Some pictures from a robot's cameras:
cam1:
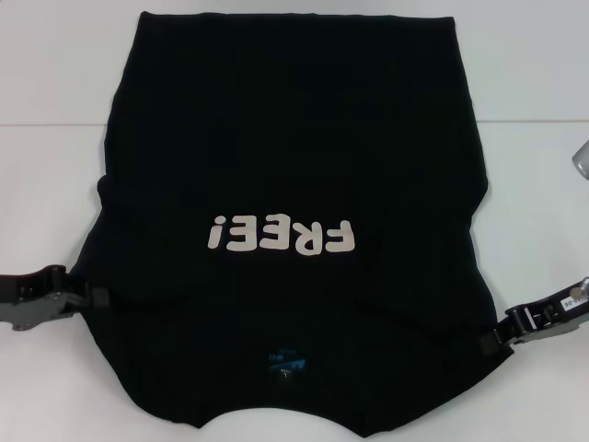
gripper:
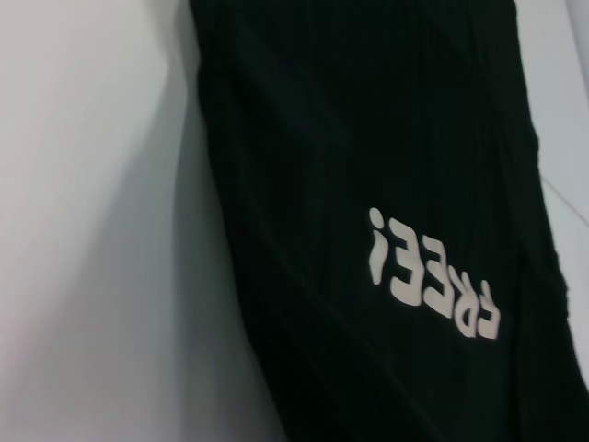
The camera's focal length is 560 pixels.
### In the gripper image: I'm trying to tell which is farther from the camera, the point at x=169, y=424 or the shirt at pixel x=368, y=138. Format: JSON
{"result": "shirt at pixel x=368, y=138"}

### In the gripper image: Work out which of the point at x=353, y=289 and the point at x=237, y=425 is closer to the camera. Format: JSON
{"result": "point at x=237, y=425"}

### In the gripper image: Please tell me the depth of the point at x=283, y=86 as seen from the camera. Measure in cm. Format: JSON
{"result_cm": 27.7}

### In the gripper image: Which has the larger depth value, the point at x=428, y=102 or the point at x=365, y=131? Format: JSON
{"result": "point at x=428, y=102"}

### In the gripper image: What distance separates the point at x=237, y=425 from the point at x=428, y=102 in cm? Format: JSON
{"result_cm": 30.4}

